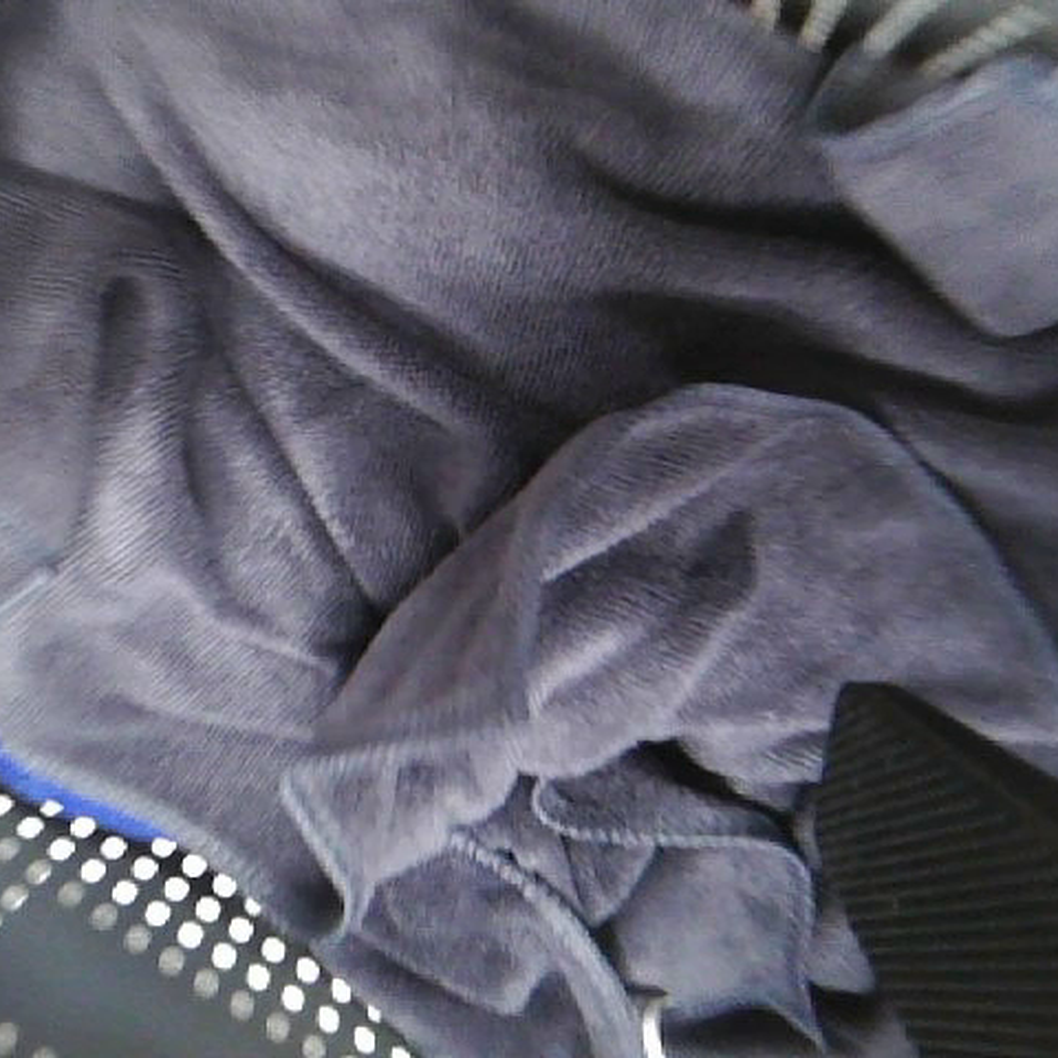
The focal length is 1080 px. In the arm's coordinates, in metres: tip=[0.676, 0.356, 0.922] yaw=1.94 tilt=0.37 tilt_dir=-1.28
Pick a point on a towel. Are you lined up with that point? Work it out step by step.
Towel: at (466, 441)
Where the gripper would land: (535, 550)
Offset right in the picture ≈ -0.023 m
Offset up in the picture ≈ 0.006 m
Picture right, in the arm's axes = (cos(yaw), sin(yaw)) = (cos(1.94), sin(1.94)) = (-0.361, 0.933)
Picture up, in the arm's axes = (-sin(yaw), cos(yaw)) = (-0.933, -0.361)
Move = offset right · picture right + offset up · picture up = -0.023 · (-0.361, 0.933) + 0.006 · (-0.933, -0.361) = (0.003, -0.024) m
New position = tip + move = (0.676, 0.356) + (0.003, -0.024) = (0.679, 0.332) m
Distance to move = √(0.003² + (-0.024)²) = 0.024 m
Lined up (within 0.02 m)? 0.024 ≥ 0.02, so no
